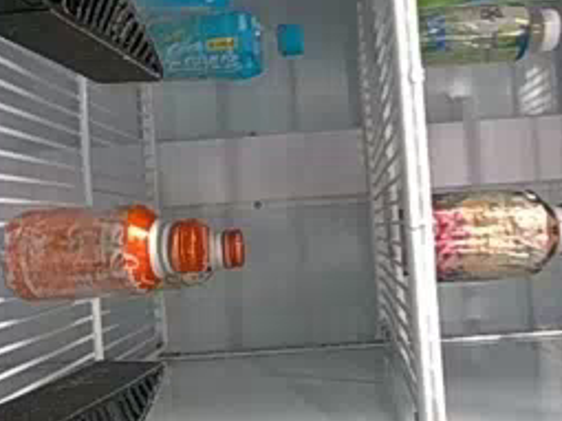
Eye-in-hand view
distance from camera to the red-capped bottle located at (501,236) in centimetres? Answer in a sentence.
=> The camera is 31.1 cm from the red-capped bottle located at (501,236).
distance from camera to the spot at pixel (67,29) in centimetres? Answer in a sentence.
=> The camera is 15.4 cm from the spot at pixel (67,29).
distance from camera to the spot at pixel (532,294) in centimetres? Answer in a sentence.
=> The camera is 59.5 cm from the spot at pixel (532,294).
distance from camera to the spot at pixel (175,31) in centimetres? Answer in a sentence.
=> The camera is 47.2 cm from the spot at pixel (175,31).
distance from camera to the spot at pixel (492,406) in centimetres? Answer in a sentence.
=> The camera is 36.0 cm from the spot at pixel (492,406).
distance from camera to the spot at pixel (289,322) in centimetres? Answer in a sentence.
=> The camera is 62.9 cm from the spot at pixel (289,322).
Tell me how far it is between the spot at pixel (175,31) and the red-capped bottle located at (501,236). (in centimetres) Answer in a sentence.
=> I get 35.1 cm.
